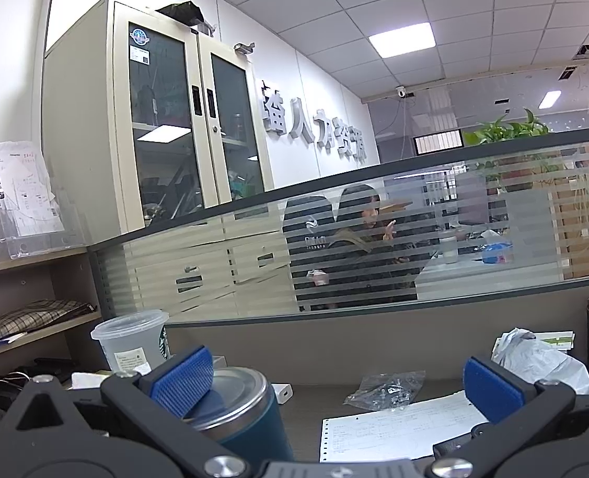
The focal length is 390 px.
Compute the depth of point (503, 317) in camera coordinates.
a) 0.49 m
b) 0.97 m
c) 0.12 m
d) 0.25 m
a
What distance is point (441, 136) from the camera at?
a) 4.56 m
b) 9.29 m
a
Is point (346, 240) more remote from the camera than point (333, 108)?
a) No
b) Yes
a
Please report the distance between the lens and point (24, 220).
a) 1.26 m
b) 0.53 m
c) 0.82 m
d) 0.34 m
c
From the camera, how far is point (361, 78)?
a) 4.14 m
b) 1.96 m
a
Report the depth value at point (141, 302).
a) 2.68 m
b) 0.85 m
c) 1.51 m
b
